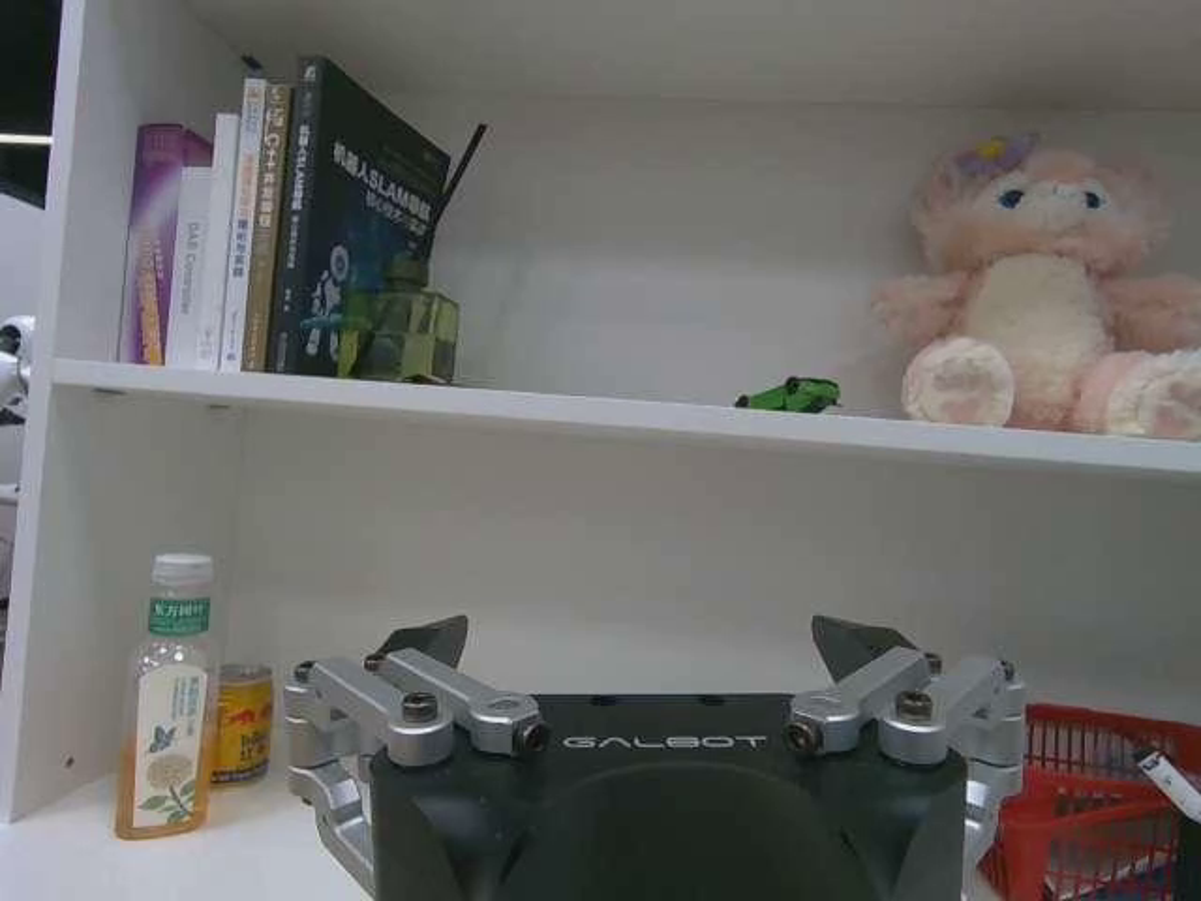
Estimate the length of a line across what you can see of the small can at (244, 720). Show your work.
True span: about 9.6 cm
Endpoints: (240, 781), (248, 665)
Apparent span = sqrt((248 - 240)^2 + (781 - 665)^2) = 116 px
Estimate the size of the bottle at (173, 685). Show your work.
True span: about 20.7 cm
Endpoints: (159, 835), (186, 553)
Apparent span = sqrt((186 - 159)^2 + (835 - 553)^2) = 283 px
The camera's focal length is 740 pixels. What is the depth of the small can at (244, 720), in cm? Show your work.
Depth = focal length * true span / apparent span = 740 * 9.6 / 116 = 61.2 cm
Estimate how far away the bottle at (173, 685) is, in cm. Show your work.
Depth = focal length * true span / apparent span = 740 * 20.7 / 283 = 54.1 cm
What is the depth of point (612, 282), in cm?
73.1
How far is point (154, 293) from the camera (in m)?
0.597
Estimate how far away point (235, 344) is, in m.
0.580
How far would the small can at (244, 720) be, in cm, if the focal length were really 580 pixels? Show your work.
Depth = focal length * true span / apparent span = 580 * 9.6 / 116 = 48.0 cm
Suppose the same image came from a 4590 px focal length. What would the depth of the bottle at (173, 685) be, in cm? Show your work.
Depth = focal length * true span / apparent span = 4590 * 20.7 / 283 = 335.7 cm
